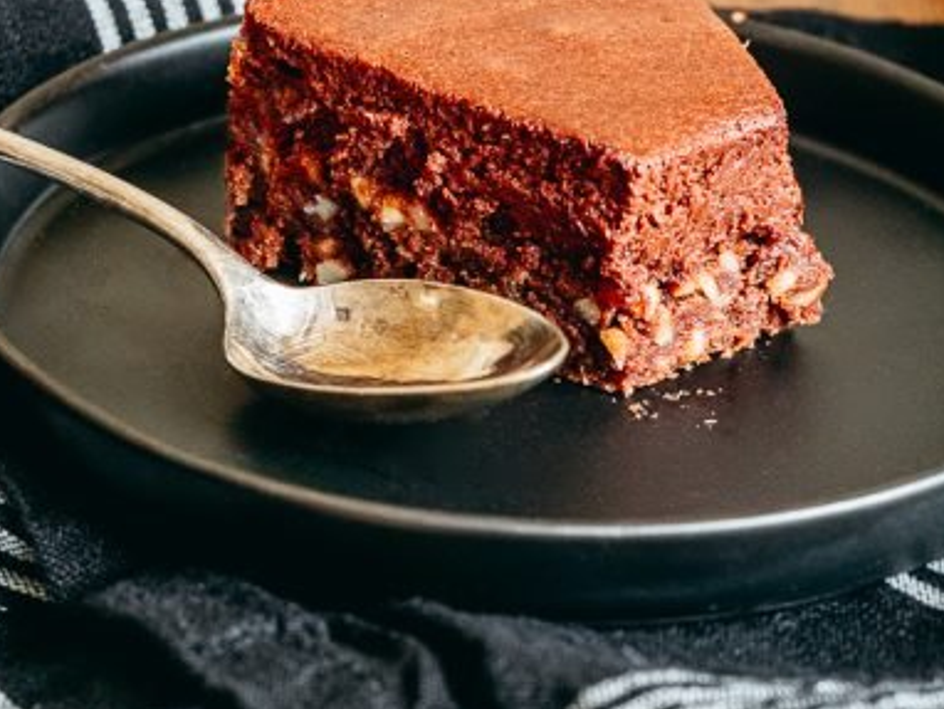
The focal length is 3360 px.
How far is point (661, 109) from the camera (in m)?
0.491
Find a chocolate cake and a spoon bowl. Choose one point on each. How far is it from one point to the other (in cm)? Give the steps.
Chocolate cake: at (525, 142), depth ≈ 49.1 cm
Spoon bowl: at (389, 347), depth ≈ 49.3 cm
Gap in the image plane ≈ 3.6 cm
Depth gap = 49.3 - 49.1 = 0.2 cm
Distance = √(gap in the image plane² + depth gap²) = √(3.6² + 0.2²) = 3.6 cm
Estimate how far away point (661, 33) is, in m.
0.513
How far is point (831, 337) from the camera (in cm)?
51.2
